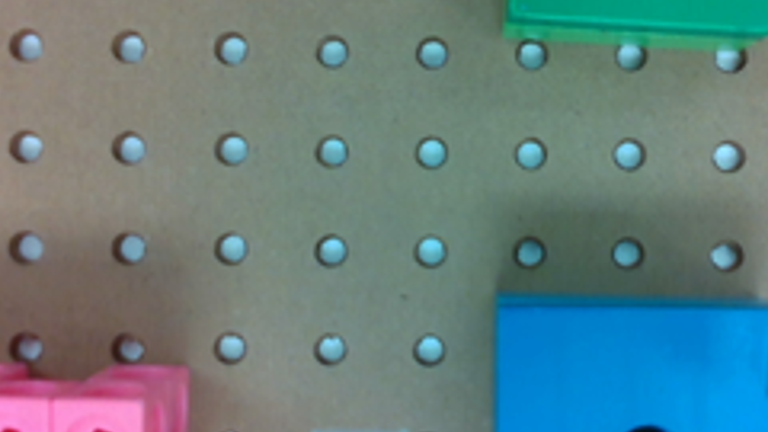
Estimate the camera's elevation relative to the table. around 9.8 inches
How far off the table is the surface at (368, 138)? around 0.0 inches
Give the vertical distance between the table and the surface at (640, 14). around 1.2 inches
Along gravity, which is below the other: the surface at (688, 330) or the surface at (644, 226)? the surface at (644, 226)
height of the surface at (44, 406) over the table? around 1.5 inches
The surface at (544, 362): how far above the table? around 1.3 inches
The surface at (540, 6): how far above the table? around 1.2 inches
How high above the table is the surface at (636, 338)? around 1.2 inches
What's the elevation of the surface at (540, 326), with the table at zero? around 1.2 inches
